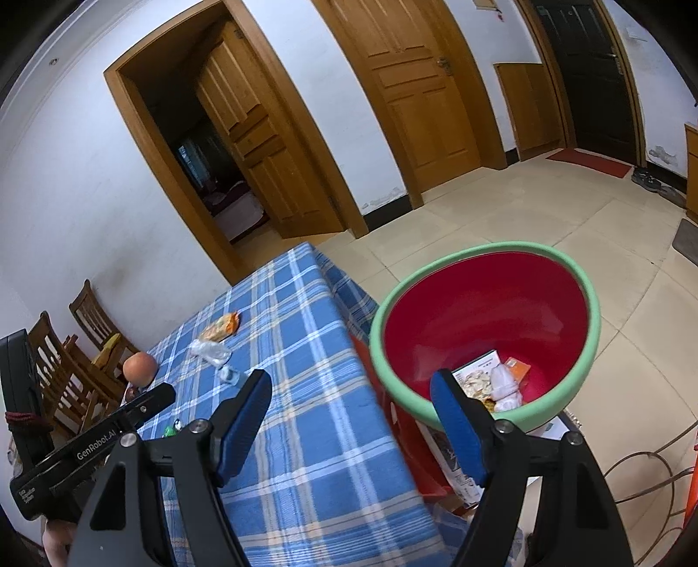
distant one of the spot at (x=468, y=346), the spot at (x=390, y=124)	The spot at (x=390, y=124)
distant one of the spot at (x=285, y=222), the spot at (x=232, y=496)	The spot at (x=285, y=222)
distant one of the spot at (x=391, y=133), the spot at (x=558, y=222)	The spot at (x=391, y=133)
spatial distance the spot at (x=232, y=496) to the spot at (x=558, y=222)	5.1 ft
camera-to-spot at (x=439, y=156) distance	5.8 ft
